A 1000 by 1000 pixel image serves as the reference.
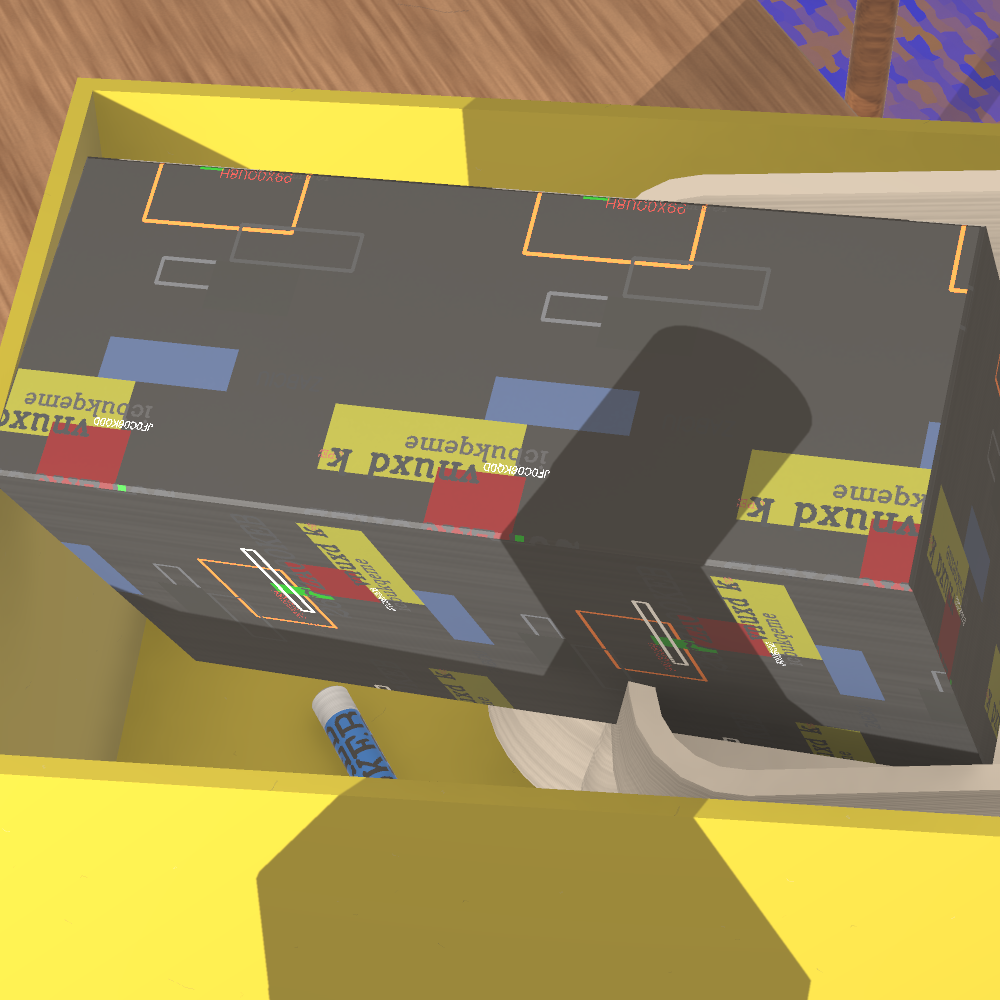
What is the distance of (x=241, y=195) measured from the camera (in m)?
0.492

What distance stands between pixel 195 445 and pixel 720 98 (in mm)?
447

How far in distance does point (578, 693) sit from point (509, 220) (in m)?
0.104

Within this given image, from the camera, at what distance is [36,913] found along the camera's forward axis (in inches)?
20.31

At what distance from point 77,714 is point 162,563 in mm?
138

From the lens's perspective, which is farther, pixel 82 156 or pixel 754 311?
pixel 82 156

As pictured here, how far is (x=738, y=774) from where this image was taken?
0.501 metres

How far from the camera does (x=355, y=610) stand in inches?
20.03

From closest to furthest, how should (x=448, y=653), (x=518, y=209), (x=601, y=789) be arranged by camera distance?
(x=518, y=209) < (x=448, y=653) < (x=601, y=789)

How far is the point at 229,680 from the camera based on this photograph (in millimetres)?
709

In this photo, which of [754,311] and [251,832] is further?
[251,832]

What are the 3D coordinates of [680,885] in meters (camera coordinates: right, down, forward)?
(0.034, 0.072, 0.493)

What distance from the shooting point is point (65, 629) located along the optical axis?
2.029 feet

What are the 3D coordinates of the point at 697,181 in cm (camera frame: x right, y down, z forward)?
(4.2, -6.7, 55.6)

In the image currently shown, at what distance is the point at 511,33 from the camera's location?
90.6 cm

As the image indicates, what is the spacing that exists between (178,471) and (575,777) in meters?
0.197

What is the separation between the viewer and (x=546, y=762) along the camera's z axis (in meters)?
0.642
